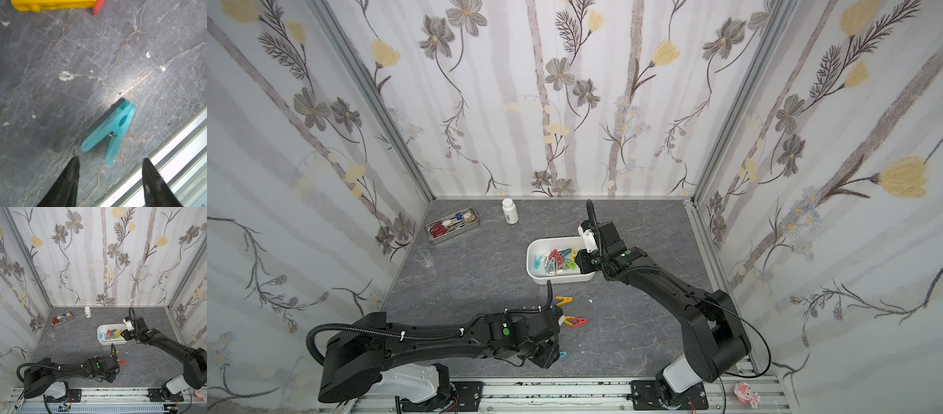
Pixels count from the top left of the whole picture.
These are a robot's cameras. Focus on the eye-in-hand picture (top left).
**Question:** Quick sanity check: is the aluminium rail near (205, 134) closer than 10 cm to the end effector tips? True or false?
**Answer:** false

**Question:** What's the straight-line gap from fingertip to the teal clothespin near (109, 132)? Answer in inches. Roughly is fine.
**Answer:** 1

